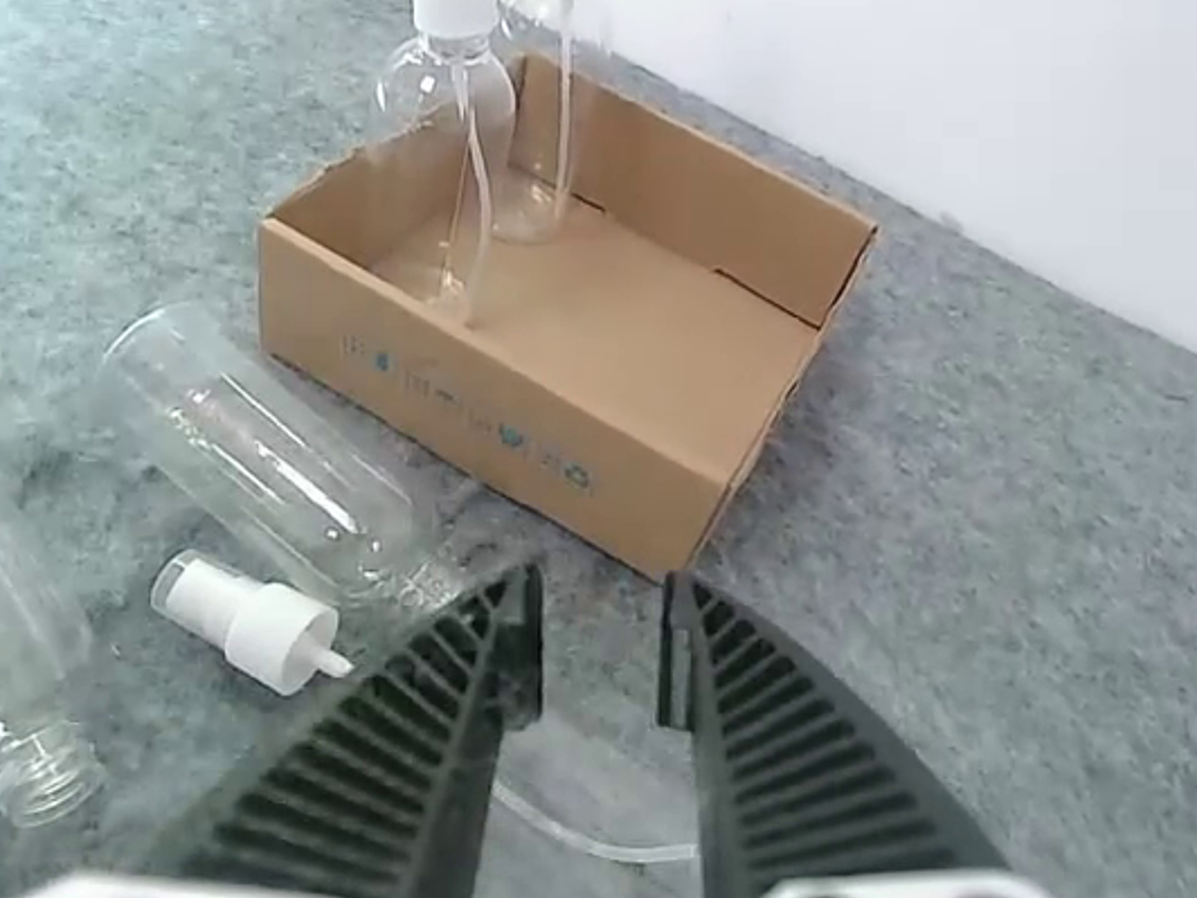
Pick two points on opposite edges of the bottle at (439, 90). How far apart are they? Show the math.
True size ≈ 4.0 cm
Edges: (378, 80), (513, 104)
Size in the image = sqrt((513 - 378)^2 + (104 - 80)^2) = 137 px
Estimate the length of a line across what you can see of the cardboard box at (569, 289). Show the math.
True size ≈ 17.4 cm
Edges: (345, 161), (779, 409)
Size in the image = sqrt((779 - 345)^2 + (409 - 161)^2) = 500 px
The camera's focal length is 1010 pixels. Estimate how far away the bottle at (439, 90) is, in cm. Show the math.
Distance from the camera = focal length * true size / size in the image = 1010 * 4.0 / 137 = 29.5 cm
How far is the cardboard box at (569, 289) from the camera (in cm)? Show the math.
Distance from the camera = focal length * true size / size in the image = 1010 * 17.4 / 500 = 35.1 cm
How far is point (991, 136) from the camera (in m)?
0.48
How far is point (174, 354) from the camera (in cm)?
32.1
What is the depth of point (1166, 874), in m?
0.29
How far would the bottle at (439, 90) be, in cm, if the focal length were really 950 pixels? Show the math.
Distance from the camera = focal length * true size / size in the image = 950 * 4.0 / 137 = 27.7 cm
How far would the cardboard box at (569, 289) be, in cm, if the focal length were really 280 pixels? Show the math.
Distance from the camera = focal length * true size / size in the image = 280 * 17.4 / 500 = 9.7 cm
